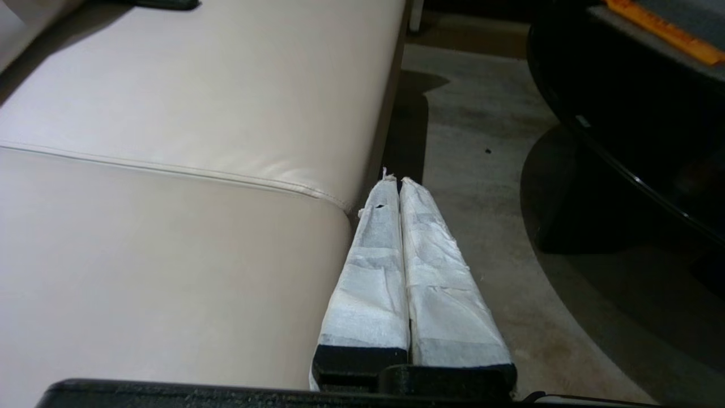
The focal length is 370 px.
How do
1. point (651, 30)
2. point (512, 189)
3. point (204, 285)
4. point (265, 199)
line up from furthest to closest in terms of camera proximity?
1. point (512, 189)
2. point (651, 30)
3. point (265, 199)
4. point (204, 285)

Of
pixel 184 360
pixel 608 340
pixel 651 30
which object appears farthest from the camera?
pixel 608 340

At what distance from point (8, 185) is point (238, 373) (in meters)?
0.350

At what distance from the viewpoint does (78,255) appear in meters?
0.343

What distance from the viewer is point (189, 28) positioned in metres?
0.620

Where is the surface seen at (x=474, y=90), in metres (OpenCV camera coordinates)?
(0.398, -0.428, 1.307)

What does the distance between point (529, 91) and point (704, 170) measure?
93.7 centimetres

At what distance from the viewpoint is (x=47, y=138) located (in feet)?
1.495

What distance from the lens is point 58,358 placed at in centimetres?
28.1

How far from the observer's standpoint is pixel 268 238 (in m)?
0.367

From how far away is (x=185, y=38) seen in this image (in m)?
0.600

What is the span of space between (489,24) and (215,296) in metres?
1.730

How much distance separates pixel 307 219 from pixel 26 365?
0.250 meters

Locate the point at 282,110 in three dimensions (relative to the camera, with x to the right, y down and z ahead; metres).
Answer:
(-0.108, -0.134, 0.493)

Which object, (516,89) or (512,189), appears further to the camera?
(516,89)

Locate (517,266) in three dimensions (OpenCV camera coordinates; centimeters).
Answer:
(36.5, 13.4, 86.2)

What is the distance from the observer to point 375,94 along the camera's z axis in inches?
21.13

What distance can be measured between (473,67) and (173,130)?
48.64 inches

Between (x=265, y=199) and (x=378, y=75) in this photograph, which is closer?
(x=265, y=199)

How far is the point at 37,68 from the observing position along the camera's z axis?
545 millimetres

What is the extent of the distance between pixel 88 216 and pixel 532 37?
729 millimetres

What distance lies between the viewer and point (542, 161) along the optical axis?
1.082 metres
